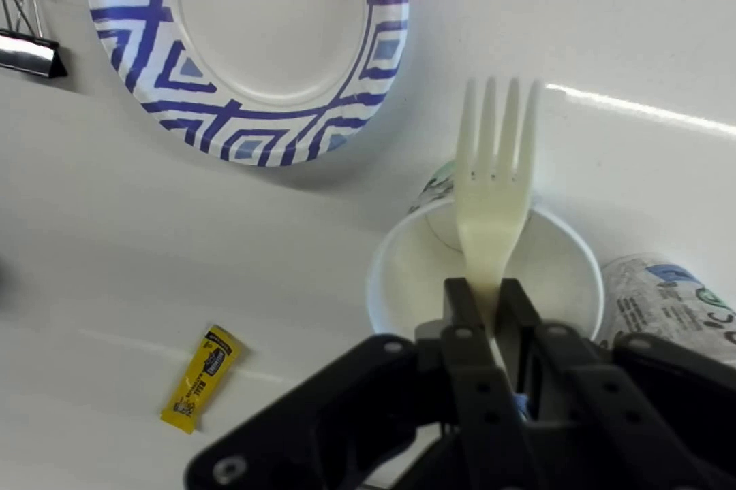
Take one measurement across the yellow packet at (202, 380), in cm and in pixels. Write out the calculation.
Actual span ≈ 2.8 cm
Opposite edges: (185, 370), (217, 389)
Apparent span = √((217 − 185)² + (389 − 370)²) = 37 px
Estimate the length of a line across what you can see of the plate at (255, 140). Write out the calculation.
Actual span ≈ 13.2 cm
Opposite edges: (124, 83), (393, 83)
Apparent span = 393 − 124 = 269 px
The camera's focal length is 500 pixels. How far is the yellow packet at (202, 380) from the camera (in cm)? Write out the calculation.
Depth = focal length × actual span / apparent span = 500 × 2.8 / 37 = 37.8 cm
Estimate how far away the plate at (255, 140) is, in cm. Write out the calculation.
Depth = focal length × actual span / apparent span = 500 × 13.2 / 269 = 24.5 cm
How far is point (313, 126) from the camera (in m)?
0.25
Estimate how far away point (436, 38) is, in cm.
25.3
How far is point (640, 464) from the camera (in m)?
0.08
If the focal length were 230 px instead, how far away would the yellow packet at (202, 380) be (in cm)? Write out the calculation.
Depth = focal length × actual span / apparent span = 230 × 2.8 / 37 = 17.4 cm
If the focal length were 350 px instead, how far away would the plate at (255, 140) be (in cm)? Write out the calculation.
Depth = focal length × actual span / apparent span = 350 × 13.2 / 269 = 17.2 cm
